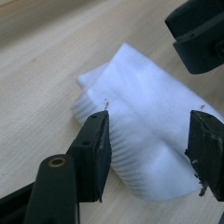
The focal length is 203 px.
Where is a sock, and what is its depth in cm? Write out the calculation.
Pixel: (146, 106)
Endpoints: (112, 166), (179, 81)
Apparent size = √((179 - 112)² + (166 - 81)²) = 108 px
Physical size ≈ 6.8 cm
Depth = focal length · physical size / apparent size = 203 · 6.8 / 108 = 12.8 cm
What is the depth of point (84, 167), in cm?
6.8
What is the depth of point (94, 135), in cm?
7.5
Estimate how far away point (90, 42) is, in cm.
17.0
